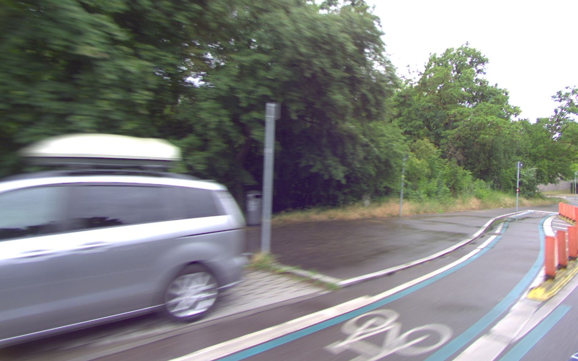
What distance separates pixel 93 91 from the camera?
24.9 feet

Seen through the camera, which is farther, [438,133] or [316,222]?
[438,133]

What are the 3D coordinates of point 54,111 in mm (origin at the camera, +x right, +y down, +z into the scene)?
(-4644, -1306, 7131)

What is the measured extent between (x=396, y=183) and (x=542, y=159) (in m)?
23.4

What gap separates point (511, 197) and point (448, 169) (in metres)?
7.11

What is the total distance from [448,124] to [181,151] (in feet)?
100

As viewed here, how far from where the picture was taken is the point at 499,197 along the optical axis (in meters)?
23.5

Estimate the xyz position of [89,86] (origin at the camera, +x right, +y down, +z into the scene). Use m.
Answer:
(-4.30, -1.95, 7.73)

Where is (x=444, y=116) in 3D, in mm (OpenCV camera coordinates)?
(14964, -5942, 33446)

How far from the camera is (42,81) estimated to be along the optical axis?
286 inches

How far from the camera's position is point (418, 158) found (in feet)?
59.0

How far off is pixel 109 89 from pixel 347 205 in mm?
10231

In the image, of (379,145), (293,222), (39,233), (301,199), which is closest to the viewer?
(39,233)

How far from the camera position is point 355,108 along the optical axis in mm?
11109

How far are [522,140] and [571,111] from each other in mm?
6672

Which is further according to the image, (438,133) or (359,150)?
(438,133)

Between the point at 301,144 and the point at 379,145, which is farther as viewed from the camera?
the point at 379,145

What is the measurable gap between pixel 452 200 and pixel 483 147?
12.8 meters

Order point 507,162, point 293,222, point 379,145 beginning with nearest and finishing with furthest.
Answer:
point 293,222
point 379,145
point 507,162

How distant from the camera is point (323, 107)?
33.0 ft

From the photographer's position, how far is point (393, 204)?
15806mm

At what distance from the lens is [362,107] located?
1017 cm

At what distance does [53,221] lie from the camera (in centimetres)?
325
